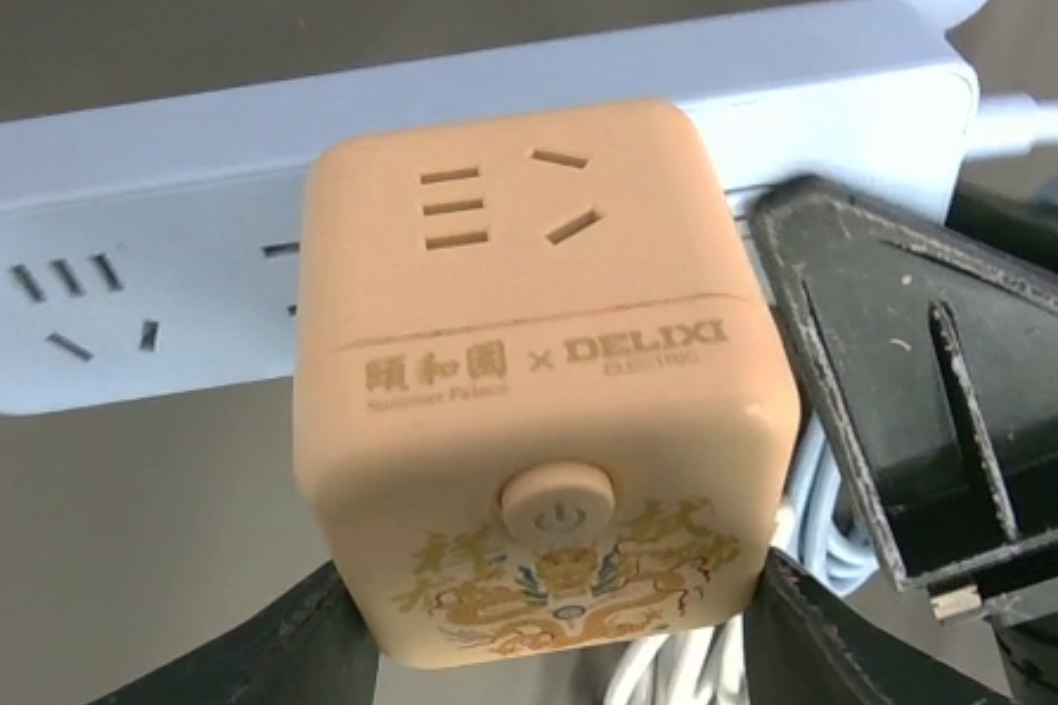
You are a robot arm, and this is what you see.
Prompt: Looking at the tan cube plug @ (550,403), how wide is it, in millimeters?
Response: 54 millimeters

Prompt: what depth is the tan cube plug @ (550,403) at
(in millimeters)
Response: 96 millimeters

